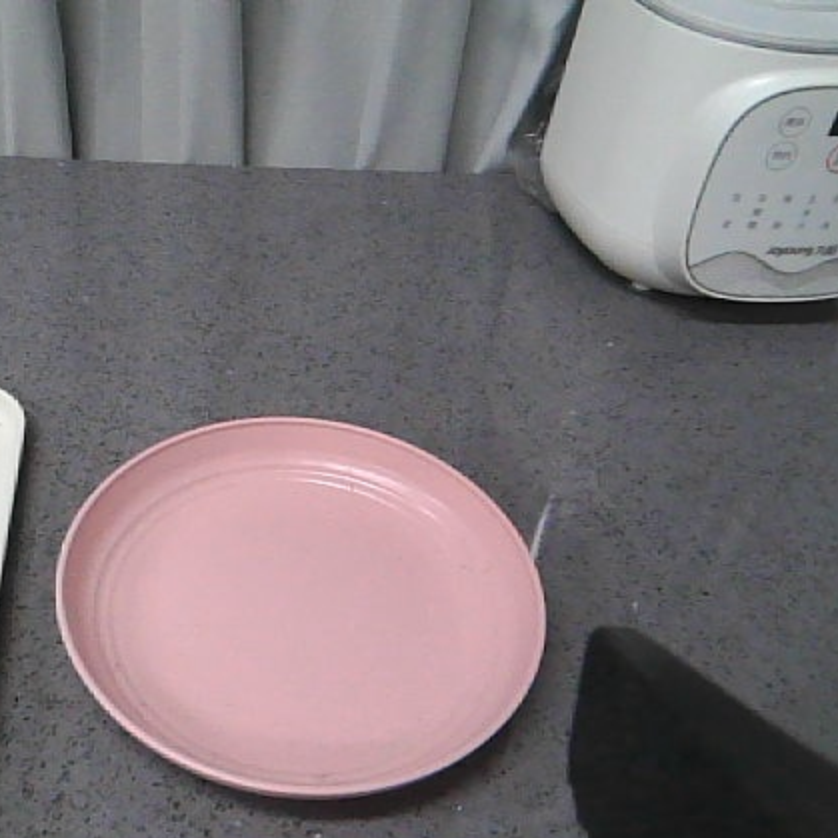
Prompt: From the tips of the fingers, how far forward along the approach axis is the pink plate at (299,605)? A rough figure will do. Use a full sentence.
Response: Moving straight along its axis, the tool tip reaches the level of the pink plate at (299,605) after 0.27 m.

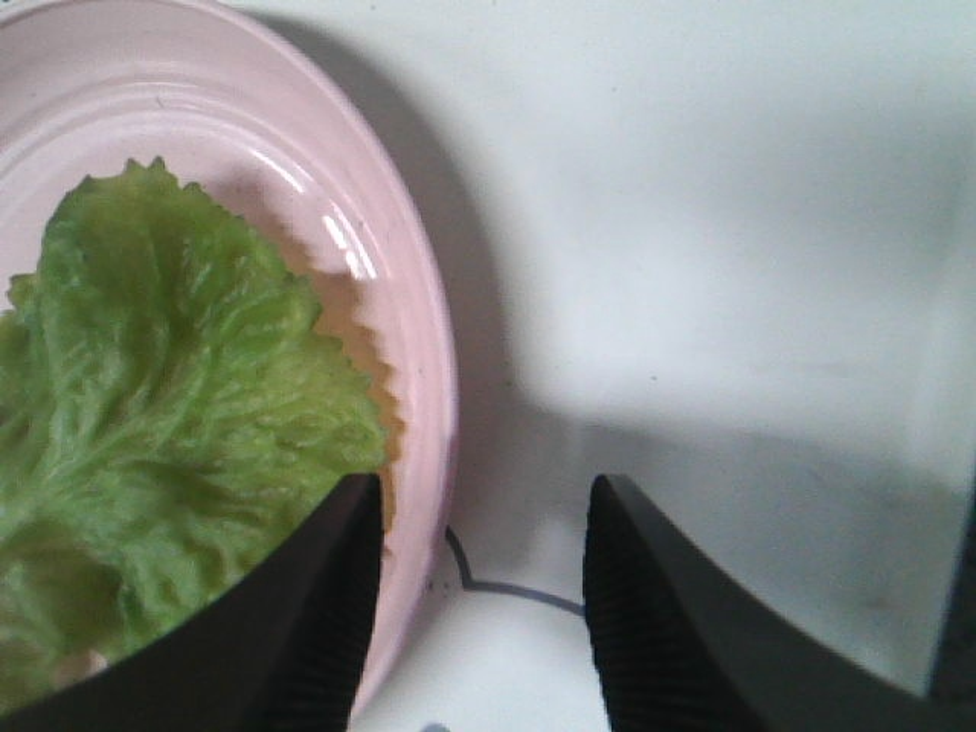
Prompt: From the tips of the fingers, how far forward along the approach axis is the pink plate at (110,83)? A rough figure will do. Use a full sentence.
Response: Moving straight along its axis, the tool tip reaches the level of the pink plate at (110,83) after 0.12 m.

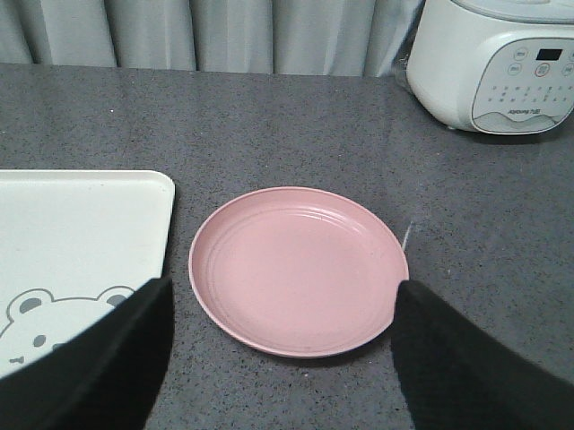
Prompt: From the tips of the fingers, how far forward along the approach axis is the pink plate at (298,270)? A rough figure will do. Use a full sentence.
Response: Moving straight along its axis, the tool tip reaches the level of the pink plate at (298,270) after 0.27 m.

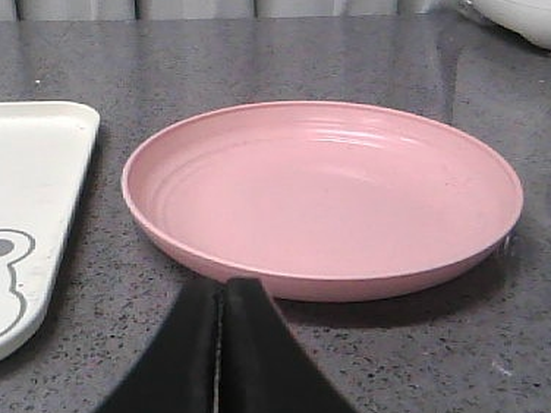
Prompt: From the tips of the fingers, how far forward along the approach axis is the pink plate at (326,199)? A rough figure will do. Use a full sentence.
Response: Moving straight along its axis, the tool tip reaches the level of the pink plate at (326,199) after 0.25 m.

